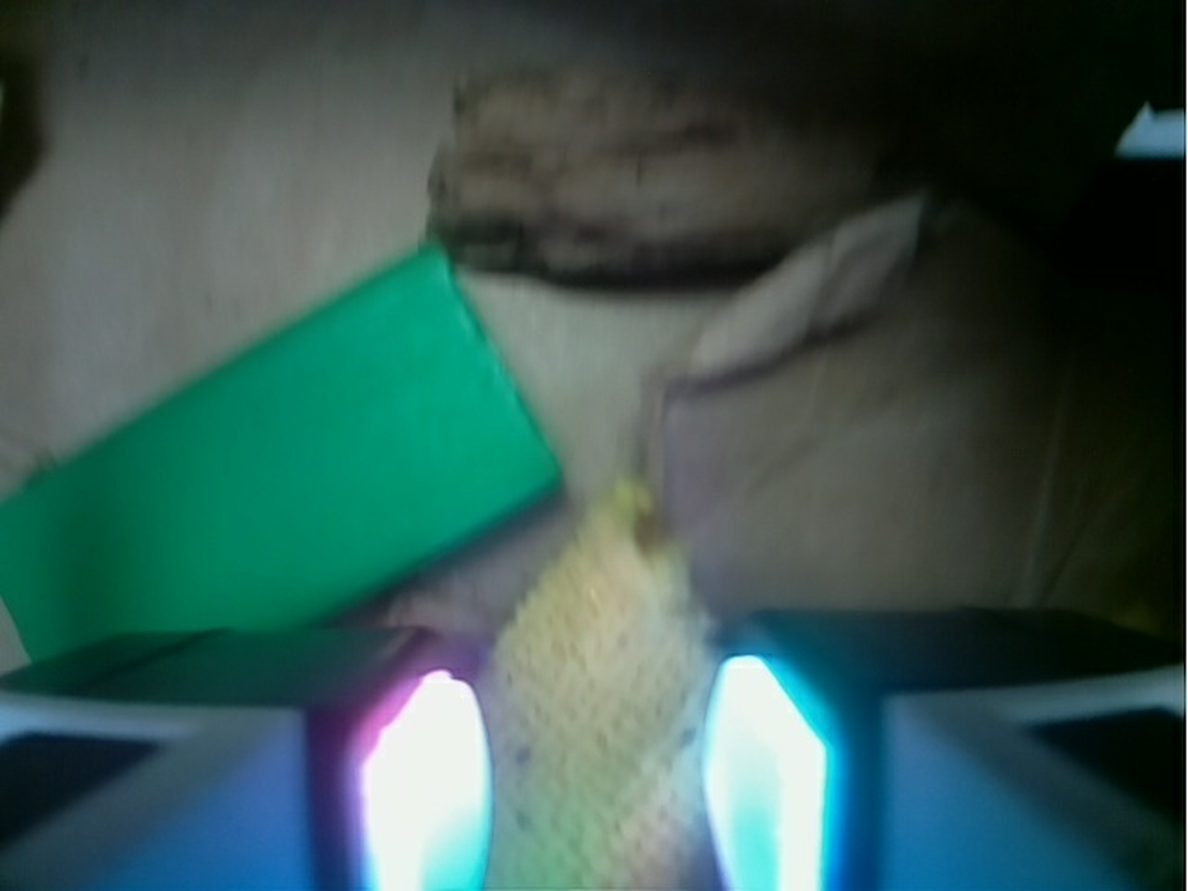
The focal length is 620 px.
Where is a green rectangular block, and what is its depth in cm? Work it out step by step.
Pixel: (368, 437)
Edge pixels: (195, 381), (327, 615)
Size in pixels = sqrt((327 - 195)^2 + (615 - 381)^2) = 269 px
Real size ≈ 2.9 cm
Distance from the camera = focal length * real size / size in pixels = 620 * 2.9 / 269 = 6.7 cm
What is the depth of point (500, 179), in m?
0.070
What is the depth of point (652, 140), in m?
0.069
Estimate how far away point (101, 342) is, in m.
0.077
